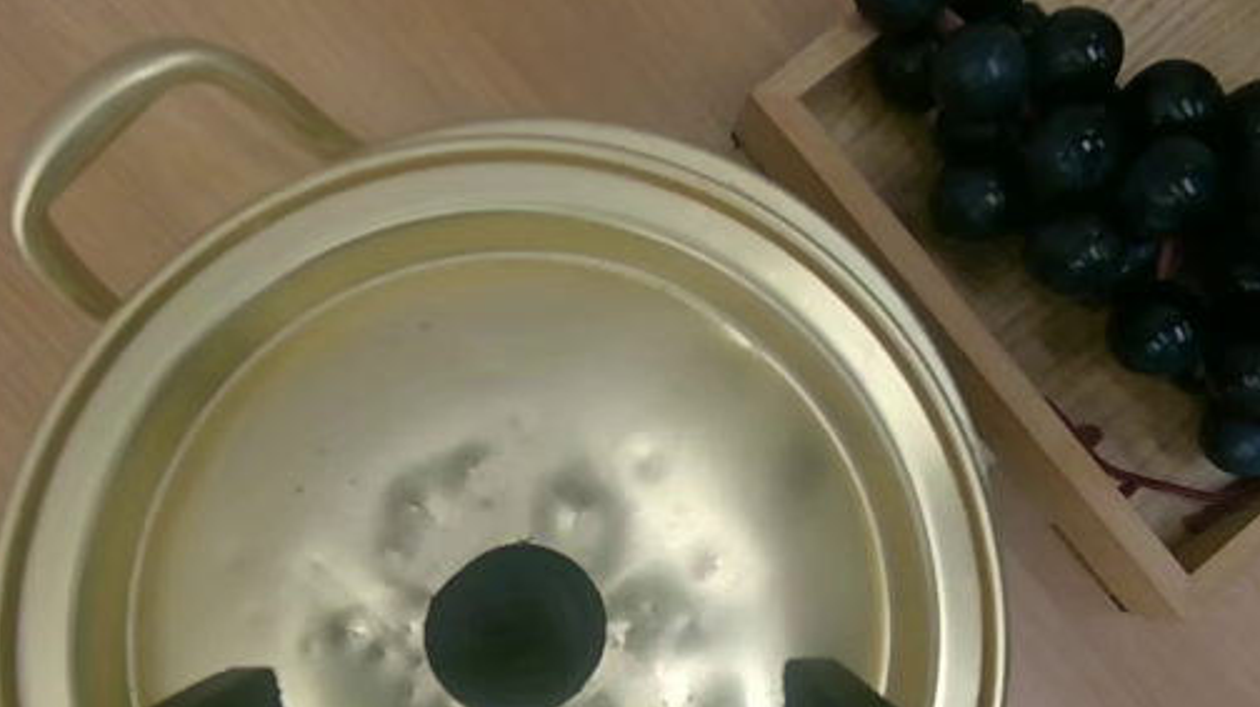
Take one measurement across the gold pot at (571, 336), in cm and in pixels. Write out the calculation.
Real size: about 17.2 cm
Edges: (1, 541), (1001, 604)
Size in pixels = sqrt((1001 - 1)^2 + (604 - 541)^2) = 1002 px
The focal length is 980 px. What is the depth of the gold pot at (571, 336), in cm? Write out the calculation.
Depth = focal length * real size / size in pixels = 980 * 17.2 / 1002 = 16.8 cm
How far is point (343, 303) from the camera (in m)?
0.173
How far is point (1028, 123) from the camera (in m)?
0.212
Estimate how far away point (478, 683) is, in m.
0.145
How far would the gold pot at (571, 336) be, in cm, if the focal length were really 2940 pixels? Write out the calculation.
Depth = focal length * real size / size in pixels = 2940 * 17.2 / 1002 = 50.5 cm
